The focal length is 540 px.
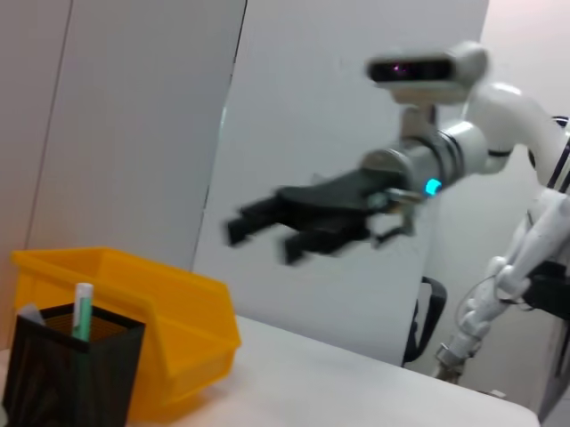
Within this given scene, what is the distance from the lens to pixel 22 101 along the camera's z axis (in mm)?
557

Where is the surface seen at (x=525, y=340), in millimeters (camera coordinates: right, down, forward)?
(1092, 552, 2426)

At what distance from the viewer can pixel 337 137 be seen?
922 millimetres

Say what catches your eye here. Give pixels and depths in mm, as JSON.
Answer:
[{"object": "bin", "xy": [125, 294], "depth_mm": 506}, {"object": "holder", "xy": [71, 374], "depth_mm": 402}]

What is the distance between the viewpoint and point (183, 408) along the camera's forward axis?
0.565 metres

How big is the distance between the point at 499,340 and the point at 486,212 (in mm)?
579

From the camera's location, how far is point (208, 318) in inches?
24.39

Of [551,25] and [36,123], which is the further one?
[551,25]

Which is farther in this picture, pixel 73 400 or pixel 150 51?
pixel 150 51

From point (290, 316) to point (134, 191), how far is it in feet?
1.166

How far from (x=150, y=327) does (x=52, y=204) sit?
22.9cm

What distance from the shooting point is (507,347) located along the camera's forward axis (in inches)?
96.36

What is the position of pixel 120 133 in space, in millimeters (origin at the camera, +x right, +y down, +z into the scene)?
(-208, -108, 715)

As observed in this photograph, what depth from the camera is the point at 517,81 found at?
240.4 cm

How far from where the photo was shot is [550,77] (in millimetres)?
2366

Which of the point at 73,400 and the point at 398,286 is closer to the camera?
the point at 73,400

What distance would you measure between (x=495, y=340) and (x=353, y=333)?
5.880ft

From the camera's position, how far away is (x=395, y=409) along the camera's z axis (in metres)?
0.682
